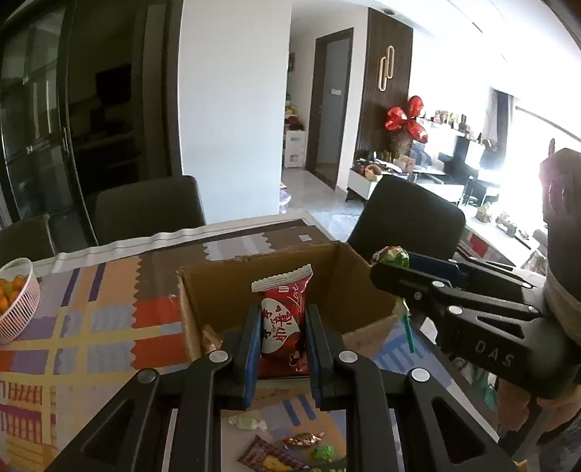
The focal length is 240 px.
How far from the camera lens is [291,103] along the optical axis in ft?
11.856

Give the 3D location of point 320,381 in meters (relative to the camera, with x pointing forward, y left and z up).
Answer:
(0.073, -0.011, -0.051)

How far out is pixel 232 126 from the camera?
119.8 centimetres

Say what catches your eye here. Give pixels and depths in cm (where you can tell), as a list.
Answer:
- red snack packet [284, 321]: 11.4 cm
- open cardboard box [268, 271]
- patchwork tablecloth [91, 337]: 29.4 cm

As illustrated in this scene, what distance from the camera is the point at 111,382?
23.8 centimetres

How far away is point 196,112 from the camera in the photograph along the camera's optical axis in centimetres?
107.5

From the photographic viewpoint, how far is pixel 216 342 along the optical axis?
27.4 centimetres

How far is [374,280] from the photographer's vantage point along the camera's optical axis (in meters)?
0.145

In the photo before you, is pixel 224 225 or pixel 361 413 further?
pixel 224 225

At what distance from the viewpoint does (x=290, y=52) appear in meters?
3.256

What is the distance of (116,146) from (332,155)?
9.067 feet

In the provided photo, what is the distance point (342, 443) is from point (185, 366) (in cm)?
25.2

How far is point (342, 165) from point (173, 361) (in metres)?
2.700

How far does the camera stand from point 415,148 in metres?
2.677

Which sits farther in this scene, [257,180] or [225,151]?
[257,180]

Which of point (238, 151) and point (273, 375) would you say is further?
point (238, 151)

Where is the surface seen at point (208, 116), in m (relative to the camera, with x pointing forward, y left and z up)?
(1.115, 0.430, 0.646)

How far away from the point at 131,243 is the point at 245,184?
0.941 metres
